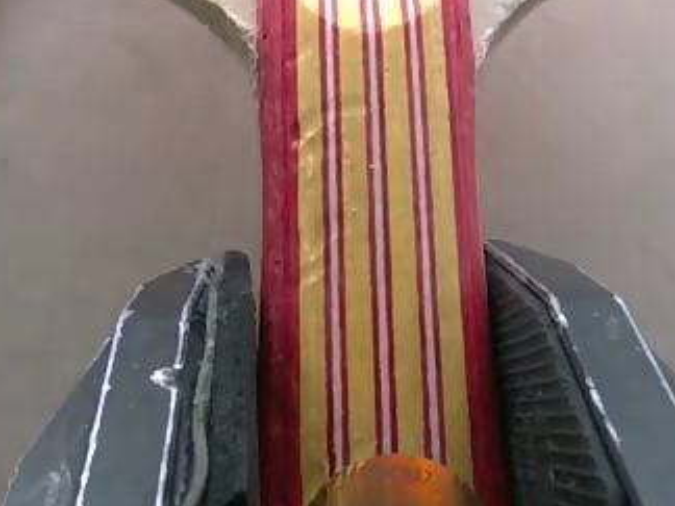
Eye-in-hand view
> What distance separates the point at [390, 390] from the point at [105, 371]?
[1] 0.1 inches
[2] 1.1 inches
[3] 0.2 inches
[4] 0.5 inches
[2]
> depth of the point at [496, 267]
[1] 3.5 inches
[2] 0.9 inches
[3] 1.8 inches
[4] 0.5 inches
[1]
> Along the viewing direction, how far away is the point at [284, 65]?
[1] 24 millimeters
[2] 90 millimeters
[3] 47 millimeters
[2]
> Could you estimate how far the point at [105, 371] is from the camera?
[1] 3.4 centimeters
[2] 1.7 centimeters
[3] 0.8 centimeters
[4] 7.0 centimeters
[4]
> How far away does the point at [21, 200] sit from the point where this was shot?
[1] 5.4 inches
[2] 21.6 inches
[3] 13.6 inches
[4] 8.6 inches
[1]
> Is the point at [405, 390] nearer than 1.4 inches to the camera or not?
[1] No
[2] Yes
[1]
